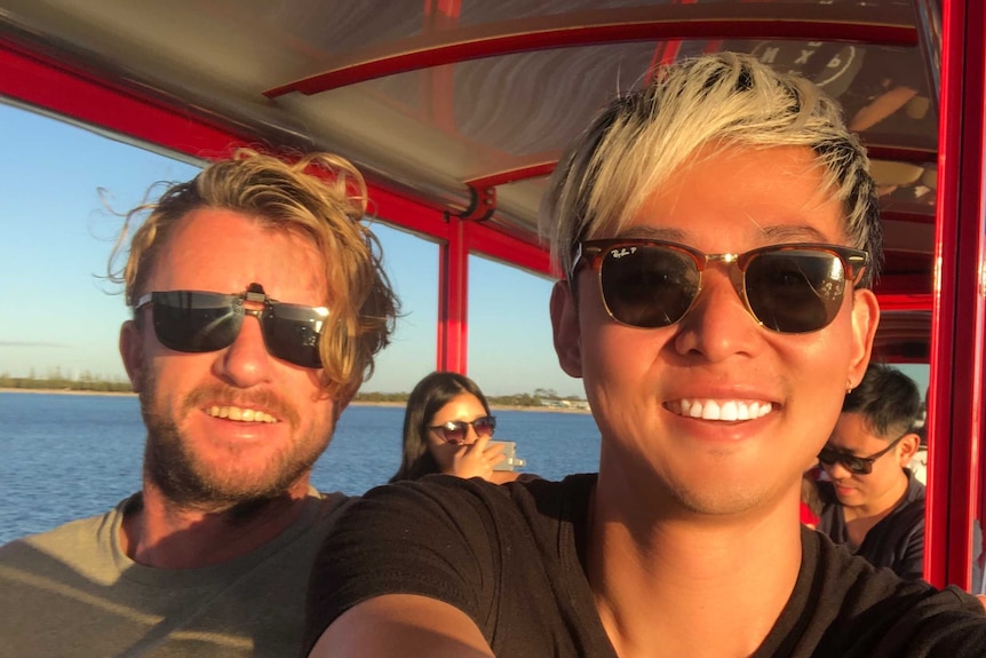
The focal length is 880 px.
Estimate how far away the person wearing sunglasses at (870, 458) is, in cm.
110.5
